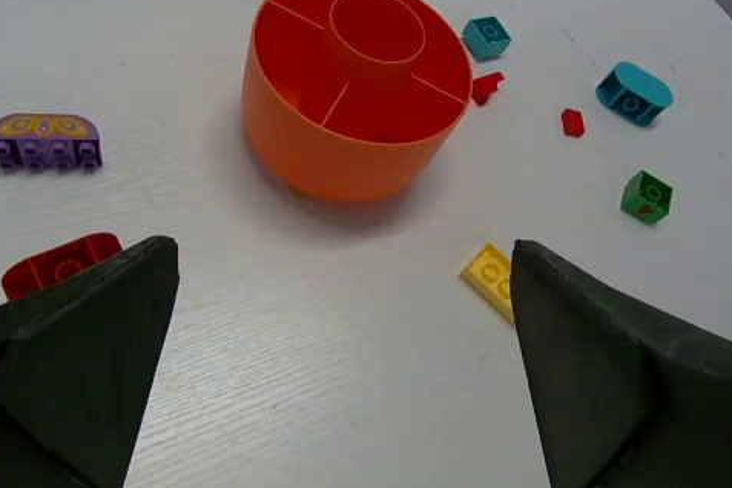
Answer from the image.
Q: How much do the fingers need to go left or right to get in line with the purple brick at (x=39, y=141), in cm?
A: left by 19 cm
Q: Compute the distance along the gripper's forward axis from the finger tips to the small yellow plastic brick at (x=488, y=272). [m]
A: ~0.15 m
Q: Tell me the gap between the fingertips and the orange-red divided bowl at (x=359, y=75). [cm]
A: ~23 cm
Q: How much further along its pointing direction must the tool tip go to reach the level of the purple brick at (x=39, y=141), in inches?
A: ~7 in
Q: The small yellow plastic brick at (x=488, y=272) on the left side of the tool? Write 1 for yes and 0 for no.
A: 0
